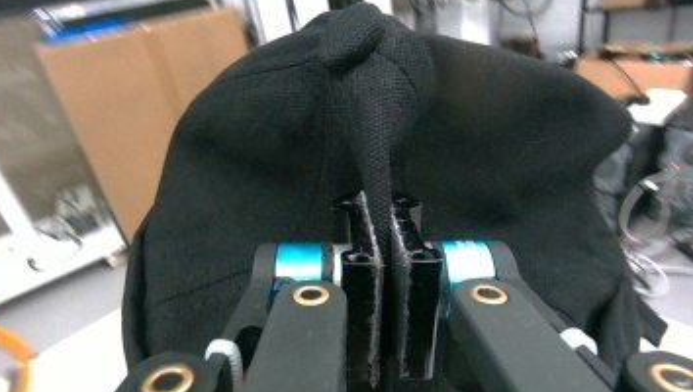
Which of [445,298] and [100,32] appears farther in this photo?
[100,32]

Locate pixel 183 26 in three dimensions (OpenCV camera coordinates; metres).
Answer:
(-0.618, -0.639, 1.599)

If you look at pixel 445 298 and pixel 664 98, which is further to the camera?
pixel 664 98

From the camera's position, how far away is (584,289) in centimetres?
15.8

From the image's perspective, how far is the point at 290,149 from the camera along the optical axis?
16.6 cm

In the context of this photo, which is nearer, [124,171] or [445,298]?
[445,298]

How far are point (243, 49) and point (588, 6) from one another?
88.86 inches

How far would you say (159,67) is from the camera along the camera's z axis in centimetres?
160.2

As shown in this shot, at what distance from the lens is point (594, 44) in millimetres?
2860

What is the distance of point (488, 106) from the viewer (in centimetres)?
16.2

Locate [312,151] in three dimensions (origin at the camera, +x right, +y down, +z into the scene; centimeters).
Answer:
(-1.3, -1.7, 16.4)

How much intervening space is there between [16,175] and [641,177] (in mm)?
2408

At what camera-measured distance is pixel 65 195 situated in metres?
1.93

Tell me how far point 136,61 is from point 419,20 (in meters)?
1.93

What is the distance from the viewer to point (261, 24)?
174.1 cm

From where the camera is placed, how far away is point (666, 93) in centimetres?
145.8

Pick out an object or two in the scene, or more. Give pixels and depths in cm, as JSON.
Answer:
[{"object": "cap", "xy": [237, 183], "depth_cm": 17.2}]

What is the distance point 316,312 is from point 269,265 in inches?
0.84
